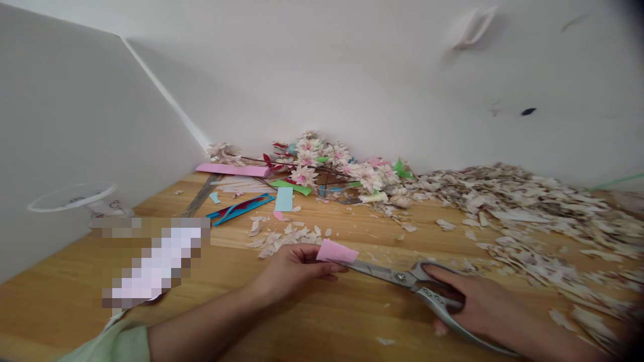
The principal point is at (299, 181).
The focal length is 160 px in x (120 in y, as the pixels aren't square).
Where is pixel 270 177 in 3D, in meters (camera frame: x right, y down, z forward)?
(-0.091, -0.015, 0.508)

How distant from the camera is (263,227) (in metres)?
0.329

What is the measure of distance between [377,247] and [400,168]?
0.971 ft

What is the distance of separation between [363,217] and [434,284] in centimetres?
17.0

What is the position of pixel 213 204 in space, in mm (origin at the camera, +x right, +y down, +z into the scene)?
(-208, 79, 391)

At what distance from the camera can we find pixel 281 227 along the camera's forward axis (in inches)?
13.07

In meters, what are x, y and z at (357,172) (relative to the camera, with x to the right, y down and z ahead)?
(0.135, -0.025, 0.368)

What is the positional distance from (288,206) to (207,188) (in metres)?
0.246

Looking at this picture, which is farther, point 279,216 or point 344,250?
point 279,216

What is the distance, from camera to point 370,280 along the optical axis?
233 mm

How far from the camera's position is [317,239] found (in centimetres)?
30.1

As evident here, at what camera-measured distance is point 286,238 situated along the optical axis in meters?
0.302

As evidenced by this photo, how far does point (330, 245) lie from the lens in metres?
0.201

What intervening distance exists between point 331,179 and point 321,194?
0.200 ft

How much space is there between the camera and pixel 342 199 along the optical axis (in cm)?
42.0

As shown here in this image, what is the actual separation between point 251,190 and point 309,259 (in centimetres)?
28.3

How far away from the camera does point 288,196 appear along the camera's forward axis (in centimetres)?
42.1

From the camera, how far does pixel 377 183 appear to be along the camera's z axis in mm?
370

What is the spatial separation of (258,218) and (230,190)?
6.07 inches
